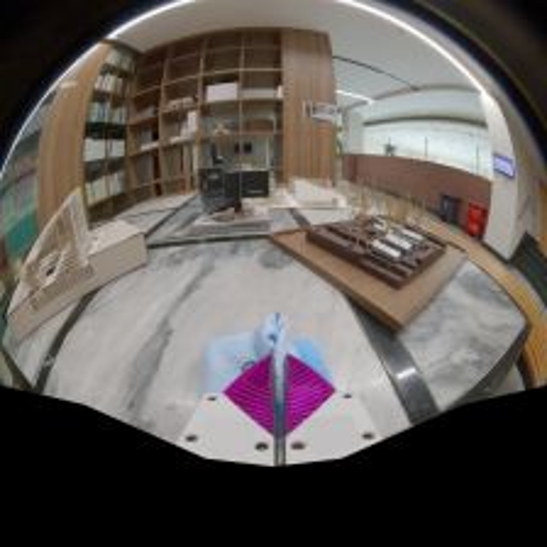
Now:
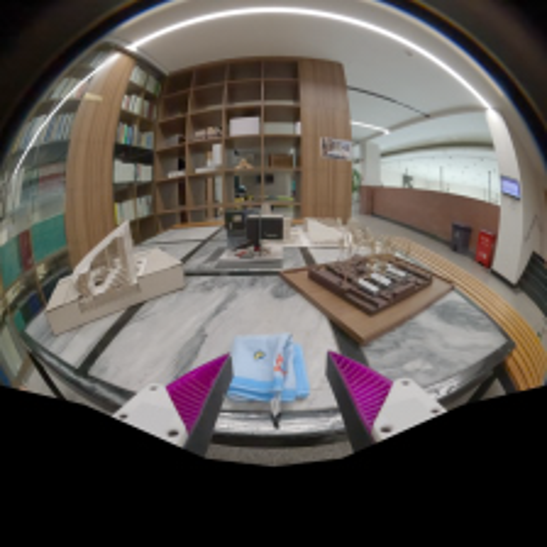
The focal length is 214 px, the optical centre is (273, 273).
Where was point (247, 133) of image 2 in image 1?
[225, 98]
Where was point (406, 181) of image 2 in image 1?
[389, 151]
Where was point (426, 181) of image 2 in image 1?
[410, 152]
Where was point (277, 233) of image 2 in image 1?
[262, 188]
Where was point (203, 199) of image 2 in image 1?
[179, 169]
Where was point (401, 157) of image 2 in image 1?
[385, 127]
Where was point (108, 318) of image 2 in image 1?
[61, 315]
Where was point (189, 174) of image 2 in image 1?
[162, 144]
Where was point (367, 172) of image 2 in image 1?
[349, 140]
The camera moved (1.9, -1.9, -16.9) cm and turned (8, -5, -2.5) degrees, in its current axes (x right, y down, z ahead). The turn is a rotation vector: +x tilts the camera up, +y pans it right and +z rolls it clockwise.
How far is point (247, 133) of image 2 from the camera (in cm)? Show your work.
Same point in image 1: (225, 98)
Lens distortion: too large to triangulate
Estimated depth ≈ 252.5 cm
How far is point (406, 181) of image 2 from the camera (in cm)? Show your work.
Same point in image 1: (389, 151)
Lens distortion: too large to triangulate
Estimated depth ≈ 558.4 cm
